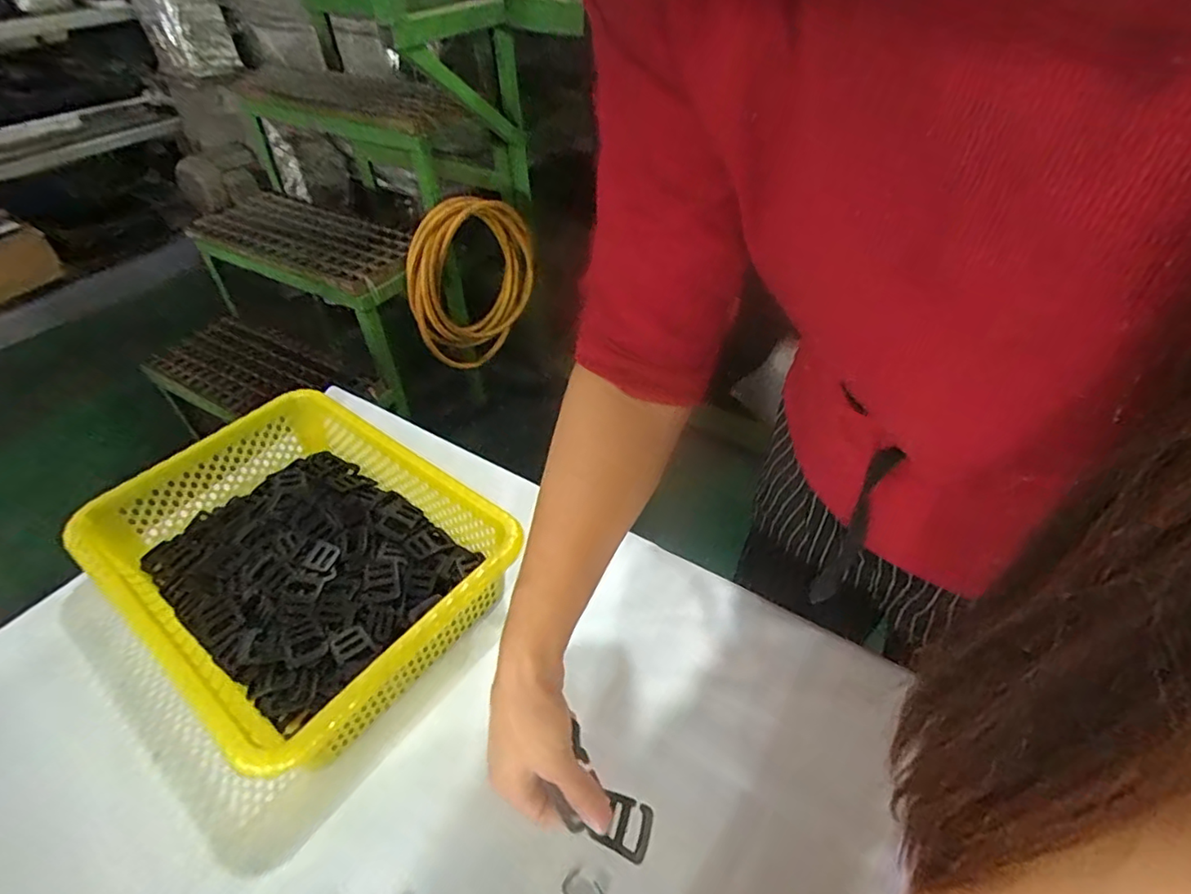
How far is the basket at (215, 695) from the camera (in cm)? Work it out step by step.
Opposite edges: (210, 736), (506, 510)
Actual size ≈ 34.4 cm
Size in the image = sqrt((506 - 210)^2 + (736 - 510)^2) = 372 px
Focal length ≈ 590 px
Depth = focal length * actual size / size in the image = 590 * 34.4 / 372 = 54.6 cm
